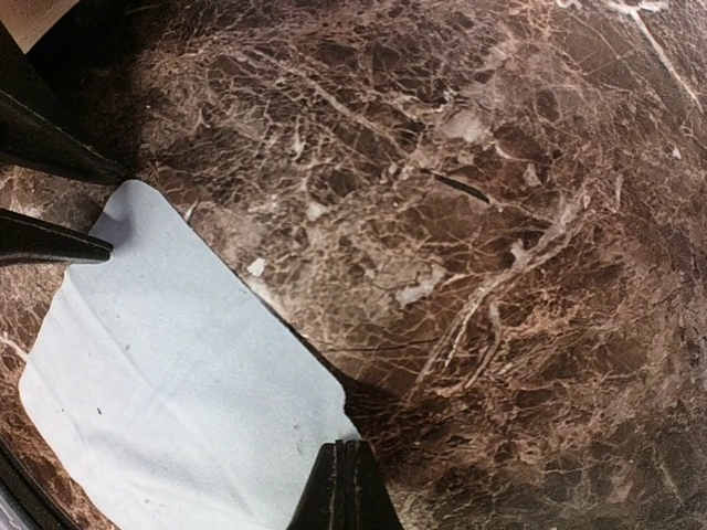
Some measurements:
What is the distance between the camera and the spot at column 434, row 310, in cm? The spot at column 434, row 310 is at a depth of 10.5 centimetres.
Can you tell how far the spot at column 74, row 237 is from the camera, in cm? From where the picture was taken, the spot at column 74, row 237 is about 9.8 centimetres away.
Is the spot at column 182, row 113 in excess of 7 centimetres from the lens? Yes
How far does the spot at column 334, row 509 lie from the point of view of this shot, in cm? The estimated depth of the spot at column 334, row 509 from the camera is 6.5 centimetres.
Estimate depth: the spot at column 632, row 340. Report lengths in cm. The distance between the lens and the spot at column 632, row 340 is 9.4 centimetres.
distance camera the spot at column 373, row 88
Report lengths in cm. The camera is separated from the spot at column 373, row 88 by 10.8 centimetres.
